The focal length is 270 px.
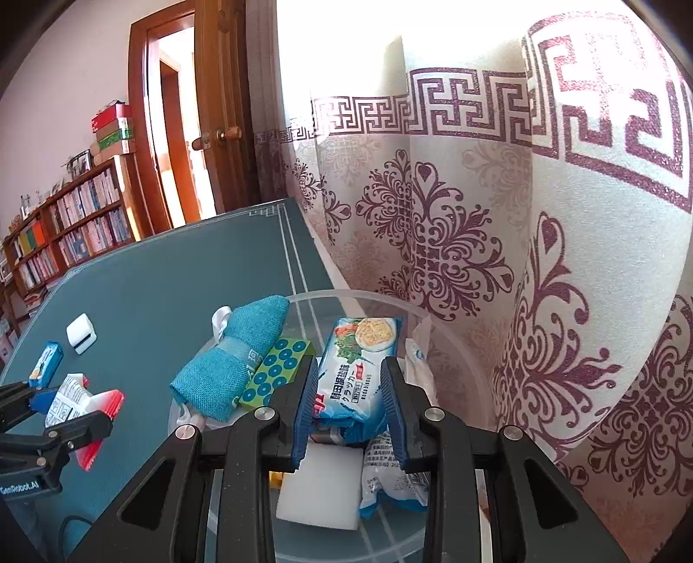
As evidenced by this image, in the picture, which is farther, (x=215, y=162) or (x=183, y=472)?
(x=215, y=162)

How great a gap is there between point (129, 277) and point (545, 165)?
0.588 metres

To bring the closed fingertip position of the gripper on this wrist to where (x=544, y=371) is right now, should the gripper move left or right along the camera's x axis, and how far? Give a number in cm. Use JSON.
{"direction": "right", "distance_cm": 7.4}

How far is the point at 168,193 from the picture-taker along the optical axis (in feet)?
4.450

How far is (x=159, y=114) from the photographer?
1.103 metres

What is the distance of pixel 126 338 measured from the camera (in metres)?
0.257

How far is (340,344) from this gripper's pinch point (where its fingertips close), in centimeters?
3.6

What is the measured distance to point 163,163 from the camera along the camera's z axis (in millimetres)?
1262

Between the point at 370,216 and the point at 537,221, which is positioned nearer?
the point at 537,221

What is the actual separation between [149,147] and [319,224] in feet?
4.771

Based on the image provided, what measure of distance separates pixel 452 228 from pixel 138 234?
167.7 cm

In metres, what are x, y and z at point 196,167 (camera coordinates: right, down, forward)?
(-1.624, -1.350, 2.306)

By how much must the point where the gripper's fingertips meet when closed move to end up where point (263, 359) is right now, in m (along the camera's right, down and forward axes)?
(-0.060, 0.010, 0.047)

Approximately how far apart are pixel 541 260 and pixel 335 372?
0.386 feet

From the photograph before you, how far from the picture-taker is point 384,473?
4.47 inches

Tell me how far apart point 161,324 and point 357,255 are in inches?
10.87

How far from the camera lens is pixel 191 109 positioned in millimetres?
2021

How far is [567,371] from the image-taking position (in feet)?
0.214

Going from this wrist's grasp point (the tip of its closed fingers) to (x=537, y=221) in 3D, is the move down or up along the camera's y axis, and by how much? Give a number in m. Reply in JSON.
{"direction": "up", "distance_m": 0.064}

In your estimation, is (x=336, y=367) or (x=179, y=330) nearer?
(x=336, y=367)

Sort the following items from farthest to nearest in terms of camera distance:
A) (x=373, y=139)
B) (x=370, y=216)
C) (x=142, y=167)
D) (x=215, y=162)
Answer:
(x=142, y=167), (x=215, y=162), (x=370, y=216), (x=373, y=139)

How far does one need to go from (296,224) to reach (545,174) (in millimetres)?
459

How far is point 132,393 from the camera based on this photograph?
0.191 meters

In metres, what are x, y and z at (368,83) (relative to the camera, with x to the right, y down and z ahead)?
(0.025, -0.248, 0.243)

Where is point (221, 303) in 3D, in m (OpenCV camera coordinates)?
(-0.156, 0.013, 0.304)

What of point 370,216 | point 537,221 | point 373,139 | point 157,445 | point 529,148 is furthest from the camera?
point 370,216

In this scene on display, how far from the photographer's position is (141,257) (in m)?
0.454
